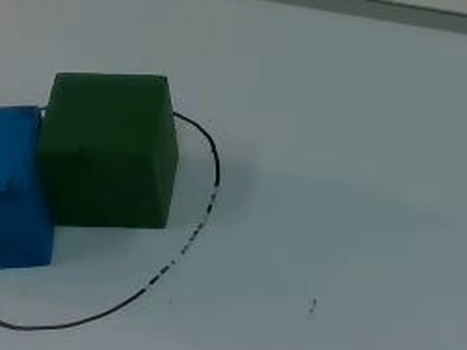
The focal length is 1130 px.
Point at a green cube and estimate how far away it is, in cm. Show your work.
Position in the image: (108, 131)
Edges: (107, 75), (107, 226)
Span in the image = 226 - 75 = 151 px
True span ≈ 6.5 cm
Depth = focal length * true span / span in the image = 1130 * 6.5 / 151 = 48.6 cm
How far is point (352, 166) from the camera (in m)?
0.53
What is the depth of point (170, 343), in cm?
46.3
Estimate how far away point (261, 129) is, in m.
0.55
